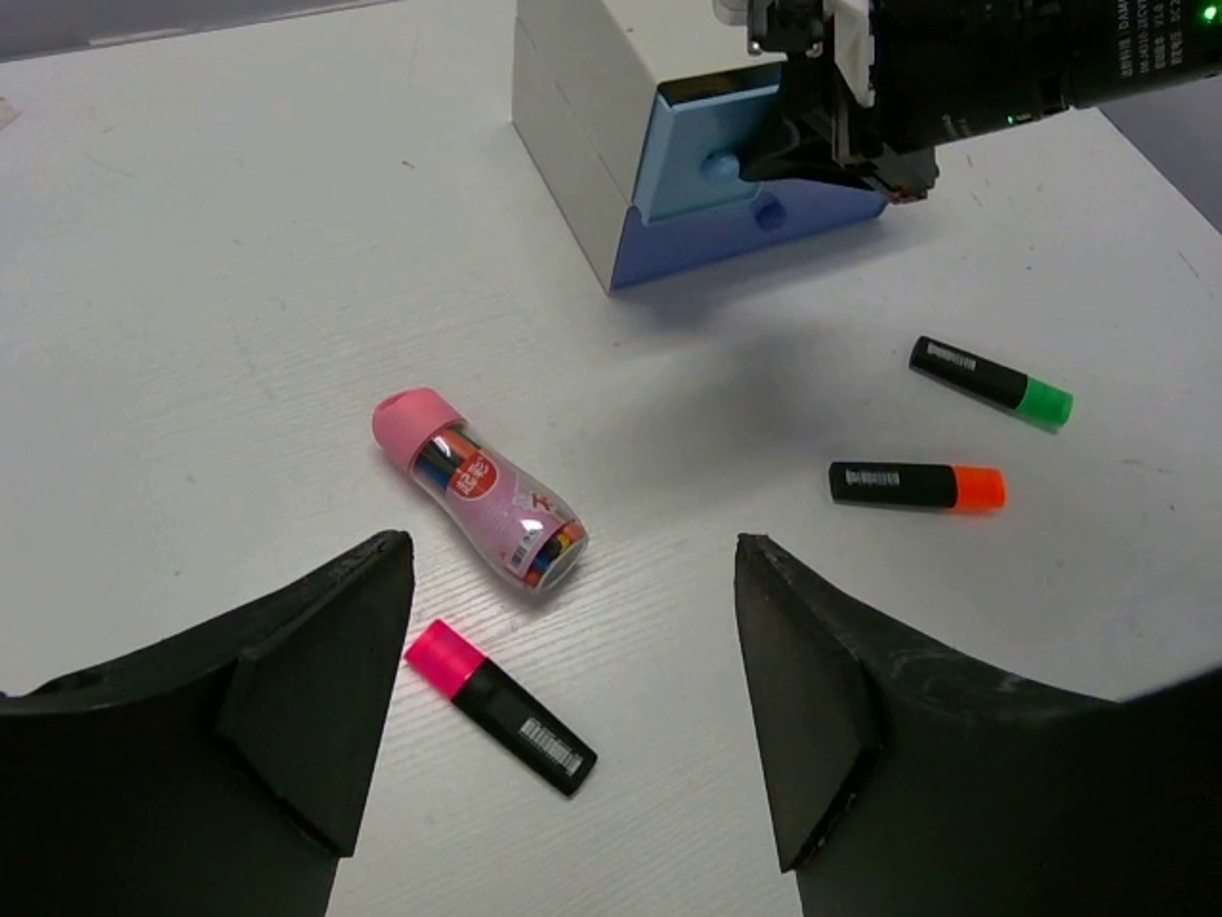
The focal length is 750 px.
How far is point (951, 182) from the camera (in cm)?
58.3
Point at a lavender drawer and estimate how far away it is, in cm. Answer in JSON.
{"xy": [745, 237], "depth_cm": 50.5}
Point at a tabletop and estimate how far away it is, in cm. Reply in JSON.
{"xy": [231, 251], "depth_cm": 46.6}
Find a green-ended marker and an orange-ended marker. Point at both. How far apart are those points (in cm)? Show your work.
Green-ended marker: pixel (991, 379), depth ≈ 48.4 cm
Orange-ended marker: pixel (917, 488), depth ≈ 44.1 cm
Offset across the image ≈ 9.7 cm
Depth offset = 48.4 - 44.1 = 4.3 cm
Distance = √(offset across the image² + depth offset²) = √(9.7² + 4.3²) = 10.6 cm
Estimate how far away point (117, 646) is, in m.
0.36
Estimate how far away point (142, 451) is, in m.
0.40
